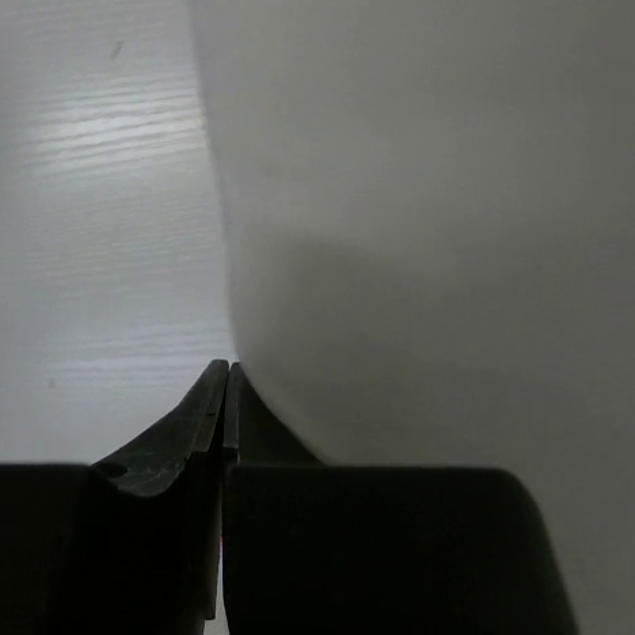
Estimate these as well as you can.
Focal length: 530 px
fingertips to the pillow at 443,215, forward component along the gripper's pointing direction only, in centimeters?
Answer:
Looks like 8.9 cm.
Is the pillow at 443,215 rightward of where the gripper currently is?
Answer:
Yes.
